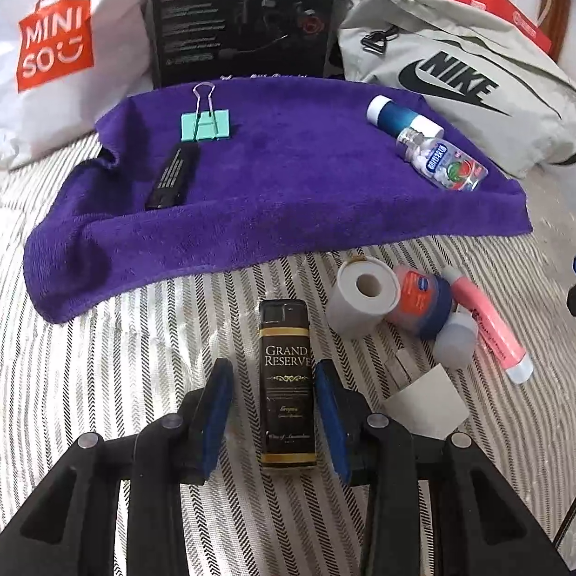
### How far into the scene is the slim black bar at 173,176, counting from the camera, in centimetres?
17.0 cm

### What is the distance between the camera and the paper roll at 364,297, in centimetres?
11.6 cm

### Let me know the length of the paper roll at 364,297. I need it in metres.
0.039 m

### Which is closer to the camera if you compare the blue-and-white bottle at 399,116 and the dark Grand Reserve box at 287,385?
the dark Grand Reserve box

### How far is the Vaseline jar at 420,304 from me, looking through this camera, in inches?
5.0 in

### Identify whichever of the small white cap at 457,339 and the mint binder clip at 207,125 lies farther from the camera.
the mint binder clip

